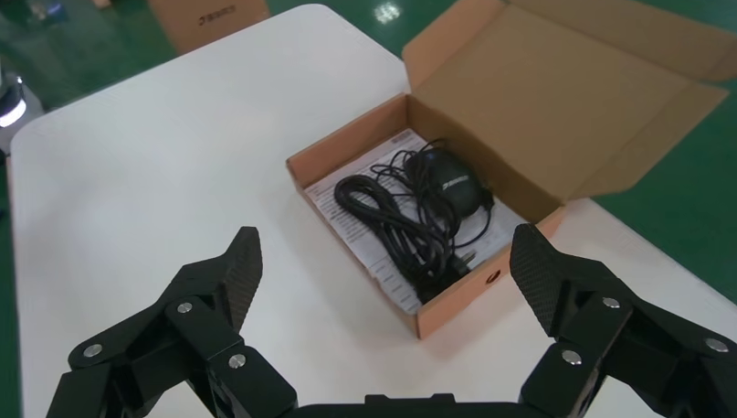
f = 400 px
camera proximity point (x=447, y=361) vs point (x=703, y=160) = point (x=447, y=361)
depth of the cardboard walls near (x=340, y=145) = 468mm
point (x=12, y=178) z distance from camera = 568mm
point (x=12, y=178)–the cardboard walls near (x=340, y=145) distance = 496mm
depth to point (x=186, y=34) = 1015mm
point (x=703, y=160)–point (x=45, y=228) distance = 1670mm
